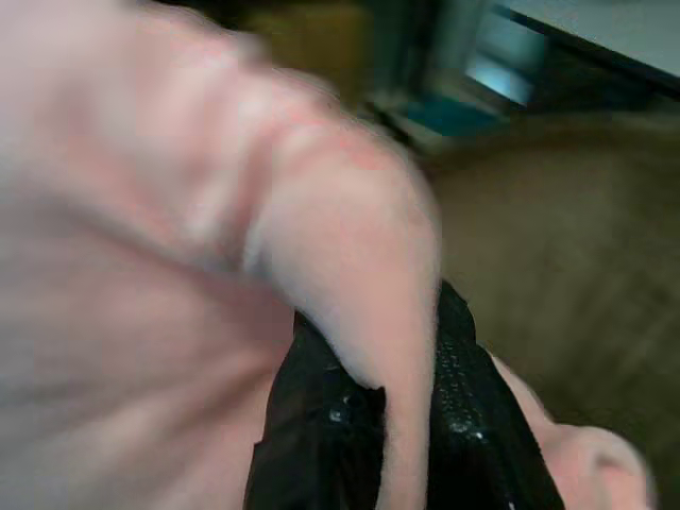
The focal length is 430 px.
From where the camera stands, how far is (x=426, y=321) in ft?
0.210

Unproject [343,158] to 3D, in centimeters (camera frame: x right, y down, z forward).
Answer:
(0.0, -1.7, 7.9)

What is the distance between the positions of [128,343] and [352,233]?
0.064 metres

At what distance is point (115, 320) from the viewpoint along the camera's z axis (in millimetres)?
97

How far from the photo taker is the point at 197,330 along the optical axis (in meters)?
0.100

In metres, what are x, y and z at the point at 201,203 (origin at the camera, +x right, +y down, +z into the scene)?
(-0.029, -0.010, 0.089)

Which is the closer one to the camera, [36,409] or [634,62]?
[36,409]

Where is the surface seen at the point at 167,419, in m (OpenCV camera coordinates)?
(-0.040, 0.038, 0.099)

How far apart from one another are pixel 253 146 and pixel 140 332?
0.049 metres

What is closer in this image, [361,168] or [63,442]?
[361,168]

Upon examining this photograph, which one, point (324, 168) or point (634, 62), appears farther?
point (634, 62)

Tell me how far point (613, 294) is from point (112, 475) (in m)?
0.478

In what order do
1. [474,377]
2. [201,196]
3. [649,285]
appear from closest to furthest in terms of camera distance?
[474,377]
[201,196]
[649,285]

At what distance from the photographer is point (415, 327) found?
6.3 centimetres

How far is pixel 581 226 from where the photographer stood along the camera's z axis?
43.9 cm

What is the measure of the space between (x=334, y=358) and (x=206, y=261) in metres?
0.044

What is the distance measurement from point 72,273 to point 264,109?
5.5 centimetres

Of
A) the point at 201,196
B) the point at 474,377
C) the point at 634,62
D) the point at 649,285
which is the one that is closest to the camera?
the point at 474,377

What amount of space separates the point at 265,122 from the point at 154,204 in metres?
0.029

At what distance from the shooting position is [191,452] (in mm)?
98

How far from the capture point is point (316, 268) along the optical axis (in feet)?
0.216

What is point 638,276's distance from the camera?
43.0 cm

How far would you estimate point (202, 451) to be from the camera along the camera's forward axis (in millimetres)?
99
